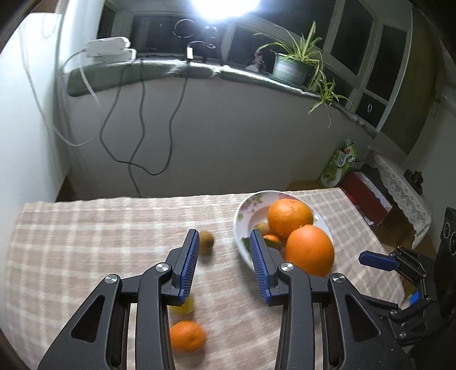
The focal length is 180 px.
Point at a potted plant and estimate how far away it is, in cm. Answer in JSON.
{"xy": [293, 66], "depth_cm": 47.6}
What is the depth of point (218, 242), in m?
0.25
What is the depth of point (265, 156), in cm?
67.7
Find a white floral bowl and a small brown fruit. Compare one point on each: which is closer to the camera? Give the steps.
White floral bowl: pixel (252, 211), depth ≈ 27.8 cm
Small brown fruit: pixel (206, 238), depth ≈ 22.3 cm
Compare the depths: 22.3 < 27.8
Closer to the camera: small brown fruit
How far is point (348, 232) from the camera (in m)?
0.32
